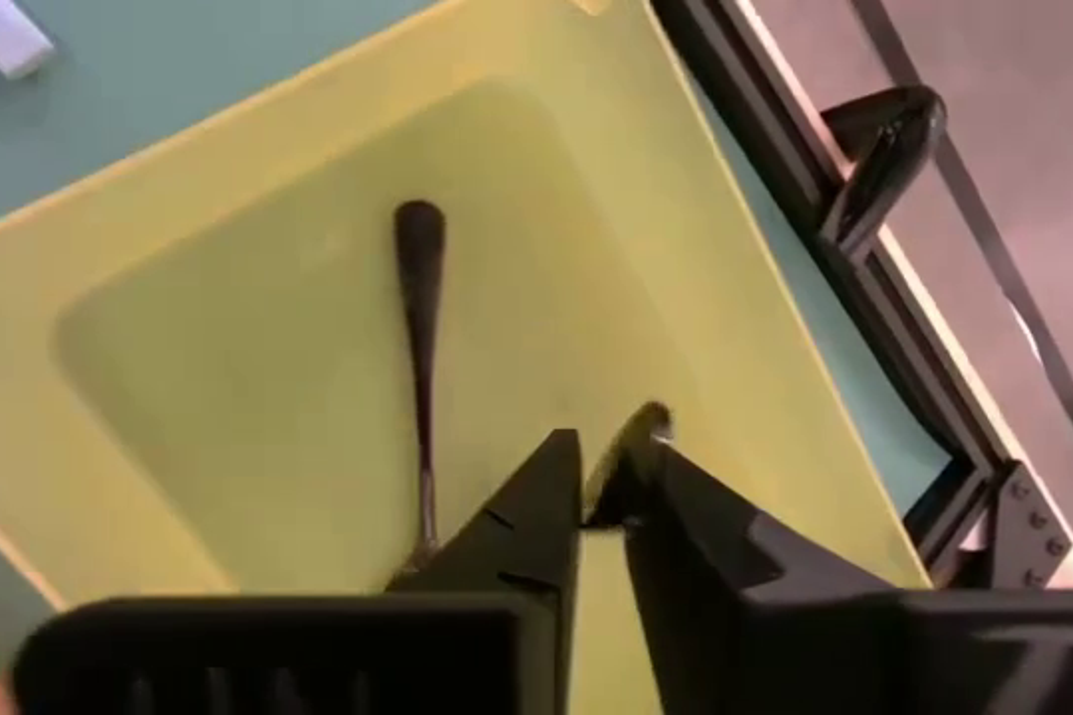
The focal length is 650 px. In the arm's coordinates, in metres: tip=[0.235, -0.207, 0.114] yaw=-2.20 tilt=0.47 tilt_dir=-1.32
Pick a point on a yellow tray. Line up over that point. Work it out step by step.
Yellow tray: at (217, 398)
Going straight down, the gripper lands at: (476, 410)
Gap right in the image ~ -0.079 m
Gap up in the image ~ 0.005 m
Image right, in the arm's axes = (cos(yaw), sin(yaw)) = (cos(-2.20), sin(-2.20)) = (-0.589, -0.808)
Image up, in the arm's axes = (-sin(yaw), cos(yaw)) = (0.808, -0.589)
Move = gap right * image right + gap up * image up = -0.079 * (-0.589, -0.808) + 0.005 * (0.808, -0.589) = (0.051, 0.061) m
Target = tip + move = (0.235, -0.207) + (0.051, 0.061) = (0.286, -0.146) m
Distance to move = sqrt(0.051**2 + 0.061**2) = 0.080 m
Lined up before moving (within 0.02 m)? 0.080 >= 0.02, so no
